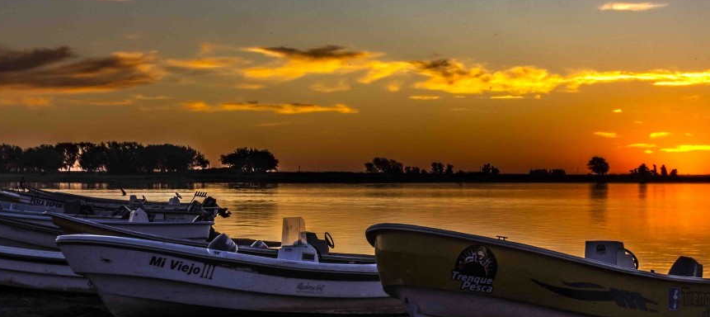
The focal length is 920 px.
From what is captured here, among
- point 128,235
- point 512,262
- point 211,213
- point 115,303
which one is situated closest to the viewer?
point 512,262

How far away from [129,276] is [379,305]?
438 cm

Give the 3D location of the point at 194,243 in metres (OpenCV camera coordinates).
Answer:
(-3.20, 1.69, 18.57)

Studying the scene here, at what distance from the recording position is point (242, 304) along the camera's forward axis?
1522 centimetres

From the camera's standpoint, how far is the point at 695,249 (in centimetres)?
4283

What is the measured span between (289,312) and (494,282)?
438cm

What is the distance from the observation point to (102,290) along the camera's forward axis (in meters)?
14.9

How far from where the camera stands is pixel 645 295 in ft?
44.1

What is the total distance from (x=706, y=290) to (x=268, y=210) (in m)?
61.3

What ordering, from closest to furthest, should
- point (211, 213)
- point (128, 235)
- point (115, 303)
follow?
point (115, 303) → point (128, 235) → point (211, 213)

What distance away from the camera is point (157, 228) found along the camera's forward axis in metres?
26.2

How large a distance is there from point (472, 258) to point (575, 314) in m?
1.87

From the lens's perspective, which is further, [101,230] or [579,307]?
[101,230]

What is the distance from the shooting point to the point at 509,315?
12711 millimetres

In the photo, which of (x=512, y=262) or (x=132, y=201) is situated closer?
(x=512, y=262)

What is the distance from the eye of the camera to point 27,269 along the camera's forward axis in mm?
17877

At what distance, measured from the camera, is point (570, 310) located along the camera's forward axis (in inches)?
508

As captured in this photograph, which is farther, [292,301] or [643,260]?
[643,260]

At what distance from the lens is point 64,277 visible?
17.8 meters

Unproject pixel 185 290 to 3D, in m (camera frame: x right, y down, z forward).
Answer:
(-2.70, 2.12, 14.91)

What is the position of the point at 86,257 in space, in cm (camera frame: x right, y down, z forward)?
(-418, 155, 1466)

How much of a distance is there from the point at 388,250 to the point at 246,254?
3979 mm

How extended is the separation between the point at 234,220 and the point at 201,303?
42025 mm
